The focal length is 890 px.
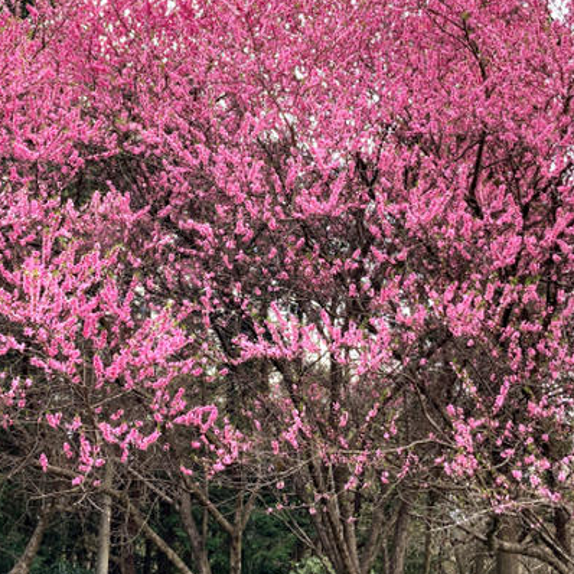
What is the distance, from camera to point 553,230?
793cm

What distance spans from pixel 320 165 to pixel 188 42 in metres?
2.94

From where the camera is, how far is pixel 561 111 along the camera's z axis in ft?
27.3

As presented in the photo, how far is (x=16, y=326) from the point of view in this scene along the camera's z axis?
30.8ft

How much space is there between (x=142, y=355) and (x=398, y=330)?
2455mm

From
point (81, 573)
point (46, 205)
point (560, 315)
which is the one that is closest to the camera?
point (560, 315)

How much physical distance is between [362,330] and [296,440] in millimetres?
1251

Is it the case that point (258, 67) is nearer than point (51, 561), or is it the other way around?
point (258, 67)

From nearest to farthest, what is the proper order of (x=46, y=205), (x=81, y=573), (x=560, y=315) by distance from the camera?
1. (x=560, y=315)
2. (x=46, y=205)
3. (x=81, y=573)

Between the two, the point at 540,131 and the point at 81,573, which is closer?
the point at 540,131

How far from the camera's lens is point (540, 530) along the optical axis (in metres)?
7.58

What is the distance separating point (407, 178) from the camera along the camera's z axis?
9373 millimetres

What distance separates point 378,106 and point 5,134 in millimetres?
4167

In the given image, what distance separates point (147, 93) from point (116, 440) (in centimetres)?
438

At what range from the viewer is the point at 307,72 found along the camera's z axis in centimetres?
970

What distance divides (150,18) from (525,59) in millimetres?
4688

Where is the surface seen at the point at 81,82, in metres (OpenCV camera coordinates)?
(-2.58, -2.56, 10.98)

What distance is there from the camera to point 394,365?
884 centimetres

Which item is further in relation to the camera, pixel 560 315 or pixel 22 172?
pixel 22 172

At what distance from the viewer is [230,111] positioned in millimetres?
10307

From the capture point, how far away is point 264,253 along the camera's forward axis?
10.0m

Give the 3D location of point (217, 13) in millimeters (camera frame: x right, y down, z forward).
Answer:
(-841, -3288, 10534)

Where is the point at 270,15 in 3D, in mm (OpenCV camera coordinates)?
(-192, -3169, 10225)
